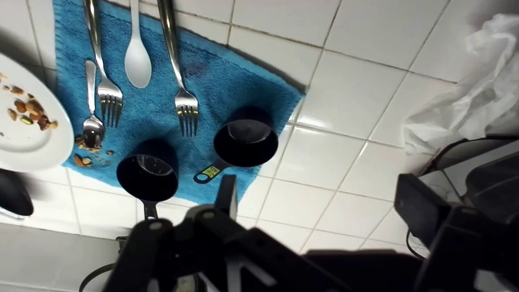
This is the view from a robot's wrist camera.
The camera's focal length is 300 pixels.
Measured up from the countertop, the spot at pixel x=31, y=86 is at 3 cm.
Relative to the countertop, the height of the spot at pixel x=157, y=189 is 3 cm.
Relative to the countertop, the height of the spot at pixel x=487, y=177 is 6 cm.
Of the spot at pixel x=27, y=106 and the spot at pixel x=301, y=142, the spot at pixel x=301, y=142 is lower.
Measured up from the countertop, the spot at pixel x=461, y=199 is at 8 cm.
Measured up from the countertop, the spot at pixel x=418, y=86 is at 0 cm.
